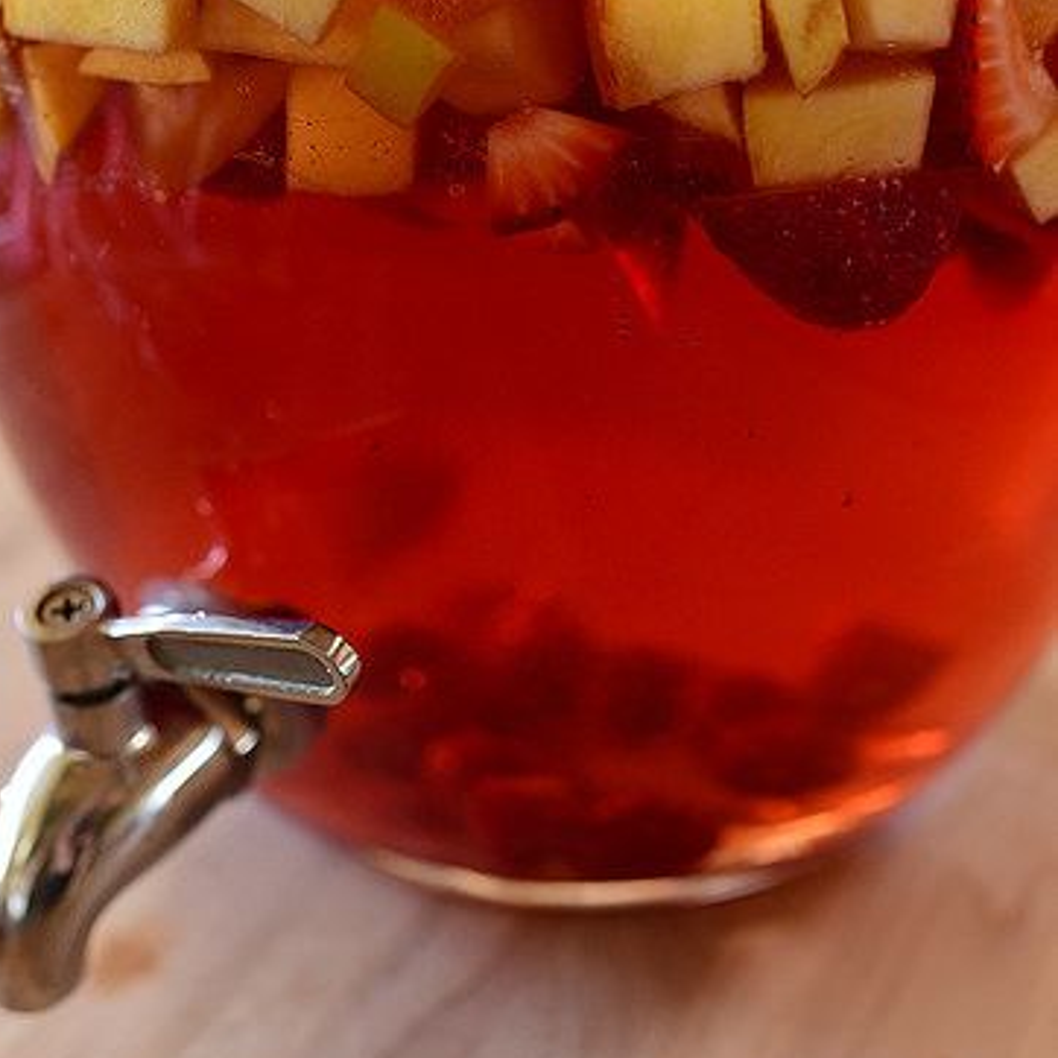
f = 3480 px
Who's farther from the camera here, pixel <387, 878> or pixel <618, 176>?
Probably pixel <387, 878>.
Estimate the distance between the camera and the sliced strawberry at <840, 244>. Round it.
Looks like 38 centimetres.
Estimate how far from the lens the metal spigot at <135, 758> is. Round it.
About 41 centimetres from the camera.
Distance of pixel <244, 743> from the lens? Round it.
That's 42 centimetres.
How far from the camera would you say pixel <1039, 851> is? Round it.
That's 46 centimetres.
